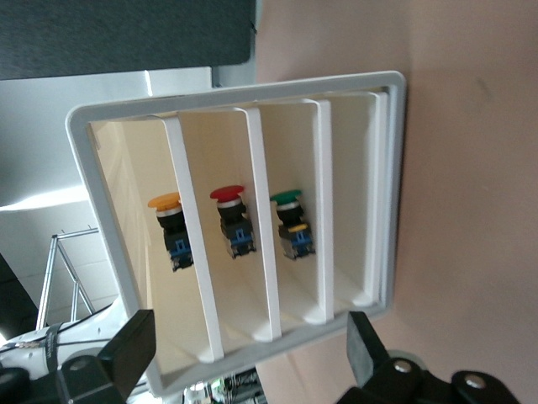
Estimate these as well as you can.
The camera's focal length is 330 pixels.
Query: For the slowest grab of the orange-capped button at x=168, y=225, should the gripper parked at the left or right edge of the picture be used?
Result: right
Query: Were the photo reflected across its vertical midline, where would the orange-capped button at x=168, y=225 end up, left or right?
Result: right
